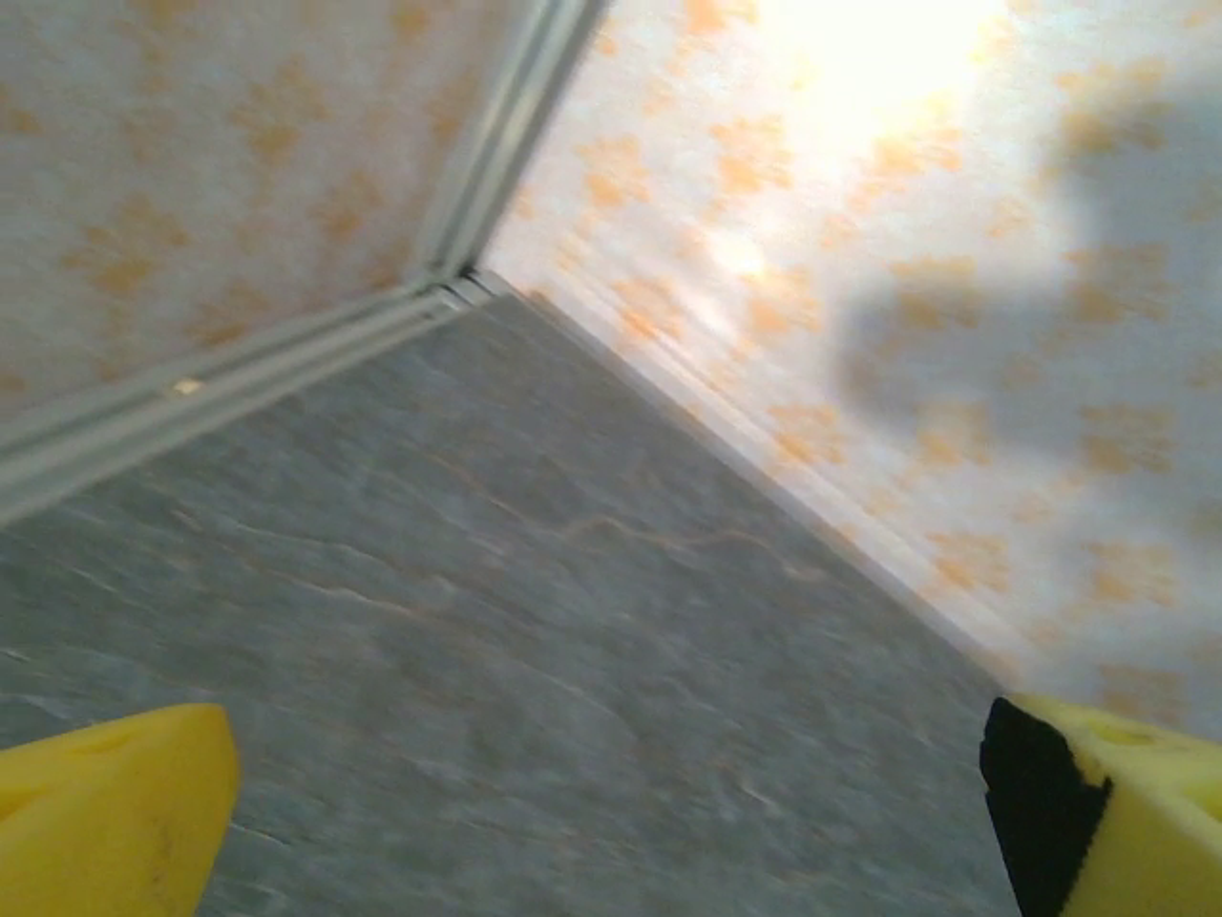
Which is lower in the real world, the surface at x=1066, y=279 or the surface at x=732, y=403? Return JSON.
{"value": "surface at x=732, y=403"}
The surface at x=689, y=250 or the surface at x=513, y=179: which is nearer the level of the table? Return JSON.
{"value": "surface at x=513, y=179"}
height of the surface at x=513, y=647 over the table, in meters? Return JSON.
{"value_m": 0.000}
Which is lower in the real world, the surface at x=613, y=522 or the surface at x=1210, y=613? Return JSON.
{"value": "surface at x=613, y=522"}
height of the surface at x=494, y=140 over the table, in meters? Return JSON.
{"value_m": 0.078}
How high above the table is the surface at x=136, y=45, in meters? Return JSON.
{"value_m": 0.124}
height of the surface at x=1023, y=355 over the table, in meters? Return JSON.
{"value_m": 0.163}
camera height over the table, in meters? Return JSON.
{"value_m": 0.260}
